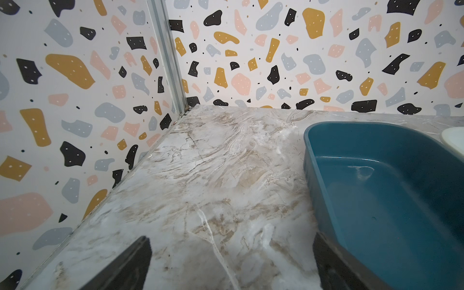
The dark teal plastic tub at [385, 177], left of the hand or right of it?
=> Looks like right.
distance from camera to the dark teal plastic tub (millimeters)?
=> 248 mm or so.
